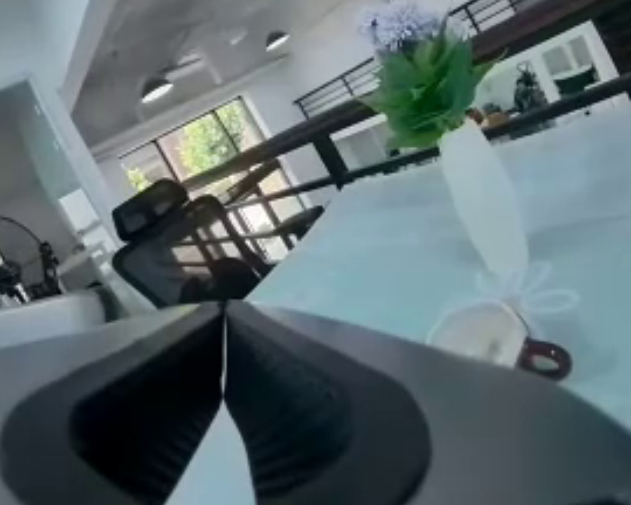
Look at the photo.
What is the depth value of the spot at (253,40)? Answer in feet. Number only.
17.7

From the camera's point of view, how much farther is the spot at (1,113) than the spot at (407,61)? Answer in feet. Number only.
5.7

From where this photo was taken, how far away is the spot at (276,64)? Answer in feet. Number only.
19.0

